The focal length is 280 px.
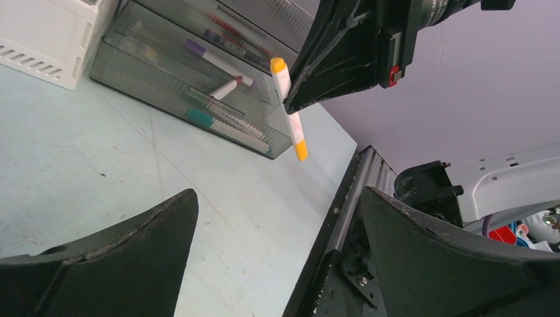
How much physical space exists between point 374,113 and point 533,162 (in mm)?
381

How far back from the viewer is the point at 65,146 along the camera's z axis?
0.233 meters

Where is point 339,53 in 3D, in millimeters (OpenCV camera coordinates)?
(45, -82, 218)

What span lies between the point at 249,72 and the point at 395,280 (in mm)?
403

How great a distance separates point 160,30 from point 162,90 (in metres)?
0.104

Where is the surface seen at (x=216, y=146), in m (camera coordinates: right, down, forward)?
(-0.080, -0.016, 0.351)

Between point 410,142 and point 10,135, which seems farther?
point 410,142

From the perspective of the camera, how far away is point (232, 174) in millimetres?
341

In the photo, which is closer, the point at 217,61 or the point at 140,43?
the point at 140,43

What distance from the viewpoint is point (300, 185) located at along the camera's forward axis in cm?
41.9

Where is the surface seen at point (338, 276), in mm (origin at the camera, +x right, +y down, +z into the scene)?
(71, 145, 351)

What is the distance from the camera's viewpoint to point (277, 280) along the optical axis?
293 mm

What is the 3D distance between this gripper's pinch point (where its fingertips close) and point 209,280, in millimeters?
145

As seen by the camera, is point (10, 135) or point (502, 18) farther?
point (502, 18)

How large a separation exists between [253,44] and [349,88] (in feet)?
0.634

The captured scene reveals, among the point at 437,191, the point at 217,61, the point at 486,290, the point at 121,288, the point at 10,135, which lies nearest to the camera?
the point at 486,290

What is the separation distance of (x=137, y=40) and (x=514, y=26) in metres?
0.629

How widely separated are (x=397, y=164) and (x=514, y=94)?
0.266 meters

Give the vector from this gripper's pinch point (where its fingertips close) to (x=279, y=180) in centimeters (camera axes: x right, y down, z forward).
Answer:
(-0.1, 1.1, 24.4)

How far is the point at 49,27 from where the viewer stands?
0.733ft

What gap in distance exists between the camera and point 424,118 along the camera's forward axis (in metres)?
0.628

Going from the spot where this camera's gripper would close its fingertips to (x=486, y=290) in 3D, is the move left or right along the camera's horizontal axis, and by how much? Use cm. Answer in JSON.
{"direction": "right", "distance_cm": 4.5}

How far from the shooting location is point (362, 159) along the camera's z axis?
0.642 meters

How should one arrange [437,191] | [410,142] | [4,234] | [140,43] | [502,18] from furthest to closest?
[410,142] > [502,18] > [140,43] > [437,191] > [4,234]

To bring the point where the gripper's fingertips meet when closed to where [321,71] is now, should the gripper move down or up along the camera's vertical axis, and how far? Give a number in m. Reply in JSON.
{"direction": "up", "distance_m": 0.088}

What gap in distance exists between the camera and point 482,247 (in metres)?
0.069

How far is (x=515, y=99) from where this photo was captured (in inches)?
21.68
